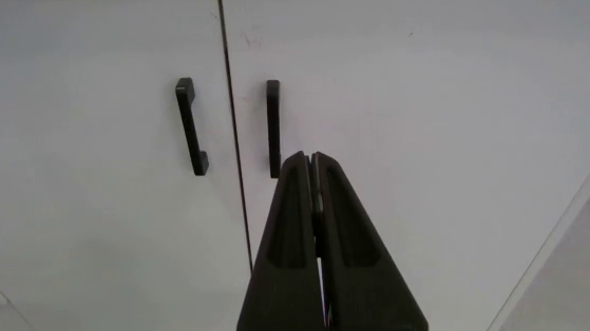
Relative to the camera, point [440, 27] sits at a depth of 30.0 centimeters.
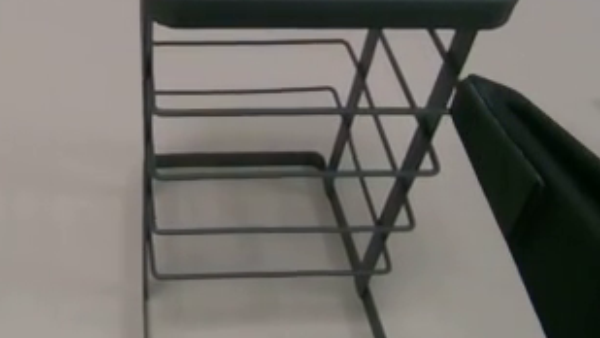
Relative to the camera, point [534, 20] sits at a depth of 59.3 centimeters.
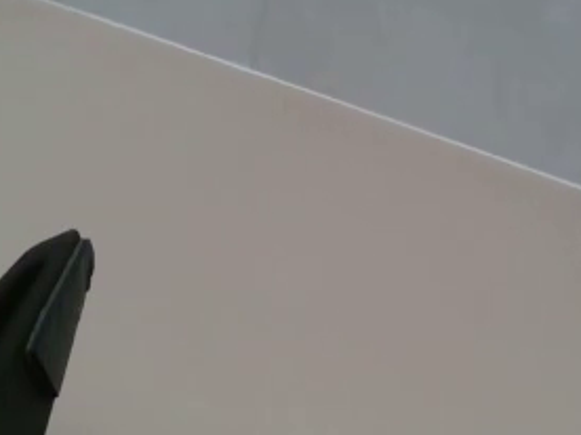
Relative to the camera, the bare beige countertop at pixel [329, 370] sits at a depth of 36.4 centimeters.
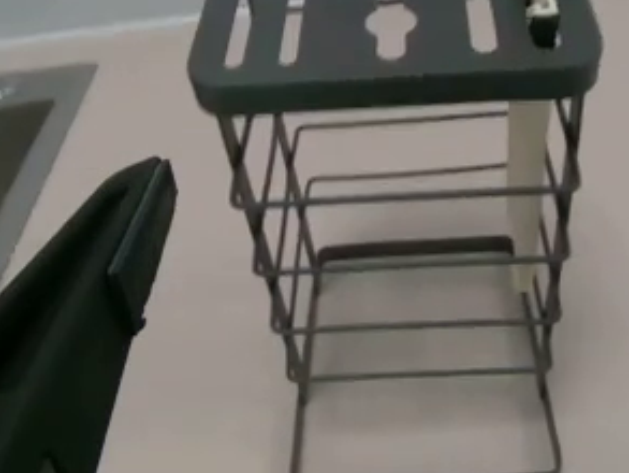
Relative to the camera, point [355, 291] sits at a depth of 38.3 centimeters.
